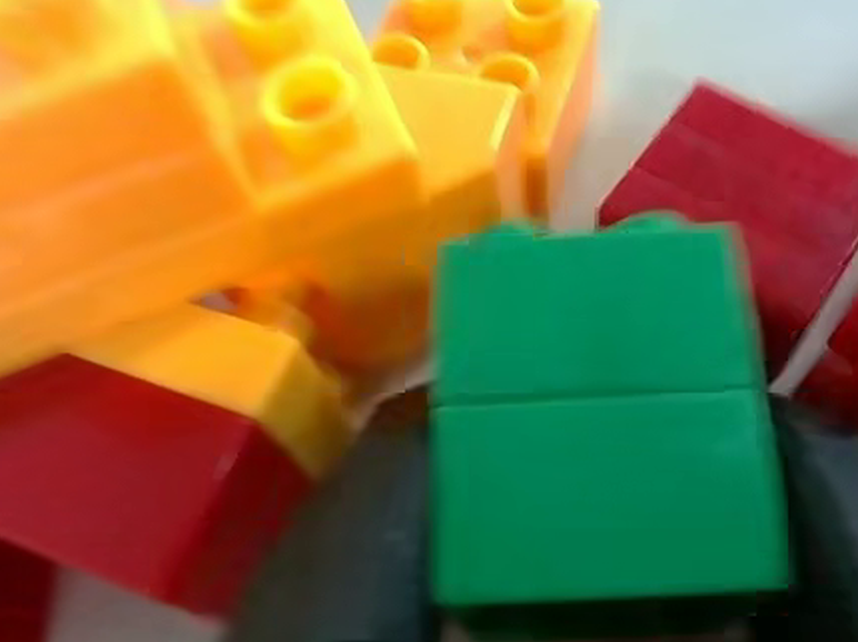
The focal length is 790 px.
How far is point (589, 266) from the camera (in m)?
0.087
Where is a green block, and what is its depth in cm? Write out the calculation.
Pixel: (601, 463)
Edges: (429, 431), (770, 419)
Apparent size = √((770 − 429)² + (431 − 419)²) = 341 px
True size ≈ 3.3 cm
Distance = focal length × true size / apparent size = 790 × 3.3 / 341 = 7.6 cm
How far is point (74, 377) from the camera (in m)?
0.081
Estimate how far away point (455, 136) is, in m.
0.089
